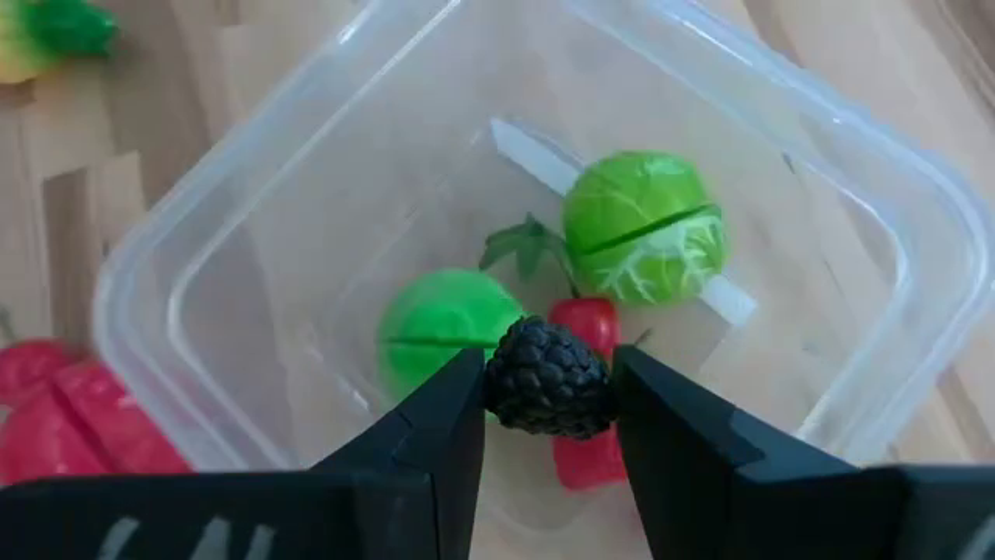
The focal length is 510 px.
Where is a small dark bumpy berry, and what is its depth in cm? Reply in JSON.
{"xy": [548, 391], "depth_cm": 9.5}
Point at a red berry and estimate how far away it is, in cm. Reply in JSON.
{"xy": [588, 459], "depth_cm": 15.8}
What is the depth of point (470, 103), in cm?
21.1
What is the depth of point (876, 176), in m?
0.192
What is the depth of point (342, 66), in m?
0.220
